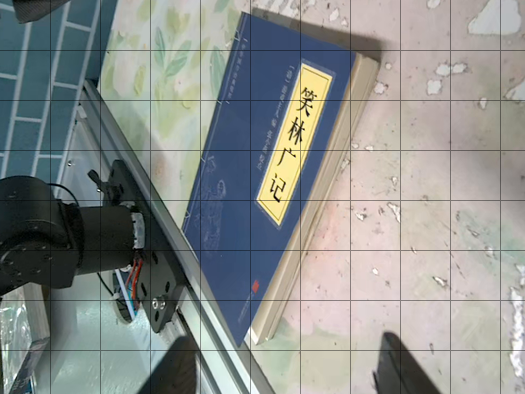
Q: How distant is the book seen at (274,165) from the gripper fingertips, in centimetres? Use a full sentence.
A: The gap from the gripper tips to the book seen at (274,165) is around 15.0cm.
